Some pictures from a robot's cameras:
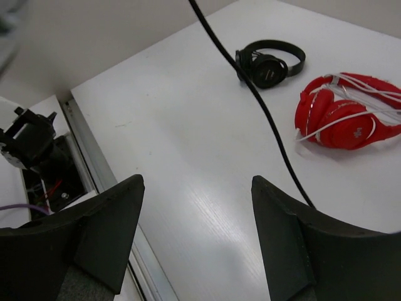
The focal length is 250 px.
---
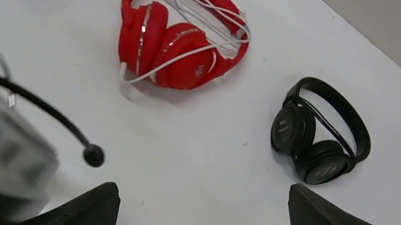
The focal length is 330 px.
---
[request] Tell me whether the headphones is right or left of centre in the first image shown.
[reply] Right.
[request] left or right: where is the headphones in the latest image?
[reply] Right.
